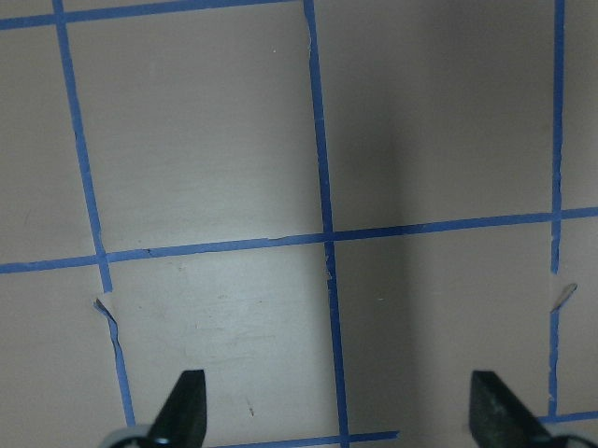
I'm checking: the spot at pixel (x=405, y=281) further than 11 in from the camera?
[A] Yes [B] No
A
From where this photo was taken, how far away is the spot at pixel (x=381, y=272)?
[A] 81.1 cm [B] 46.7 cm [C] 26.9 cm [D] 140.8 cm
B
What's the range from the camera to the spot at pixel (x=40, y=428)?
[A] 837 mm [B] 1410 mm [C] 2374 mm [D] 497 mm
D
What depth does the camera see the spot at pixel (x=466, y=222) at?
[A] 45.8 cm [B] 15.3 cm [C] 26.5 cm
A
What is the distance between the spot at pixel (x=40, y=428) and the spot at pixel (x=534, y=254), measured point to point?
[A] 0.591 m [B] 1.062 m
A
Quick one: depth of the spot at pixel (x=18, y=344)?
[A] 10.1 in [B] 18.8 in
B
